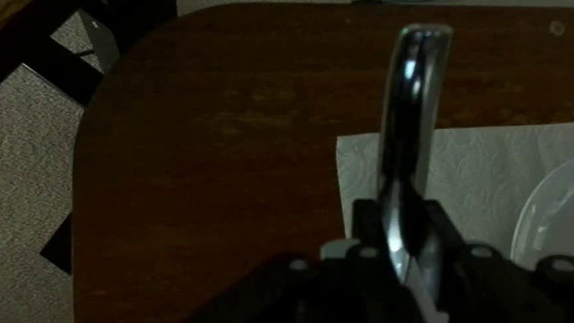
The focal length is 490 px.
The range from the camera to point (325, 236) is 35.1 centimetres.
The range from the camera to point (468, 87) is 40.6 centimetres.
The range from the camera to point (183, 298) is 32.3 centimetres.
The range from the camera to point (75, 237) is 32.2 centimetres.
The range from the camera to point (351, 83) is 38.8 centimetres.
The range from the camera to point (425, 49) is 14.7 centimetres.
